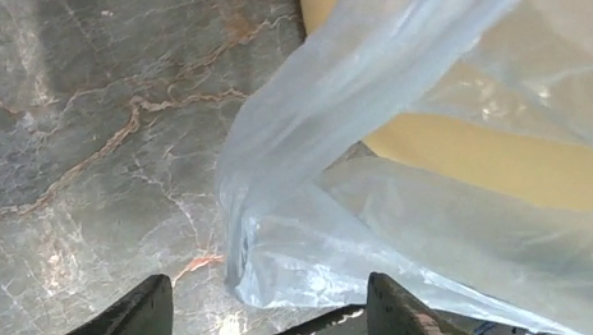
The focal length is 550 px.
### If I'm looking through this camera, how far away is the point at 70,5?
Roughly 16 cm from the viewpoint.

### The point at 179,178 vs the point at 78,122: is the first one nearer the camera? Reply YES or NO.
NO

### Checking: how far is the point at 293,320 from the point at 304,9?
I get 14 cm.

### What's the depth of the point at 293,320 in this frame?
It's about 26 cm away.

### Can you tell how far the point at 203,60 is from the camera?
Somewhere near 19 cm.

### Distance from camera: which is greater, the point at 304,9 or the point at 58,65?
The point at 304,9 is the more distant one.

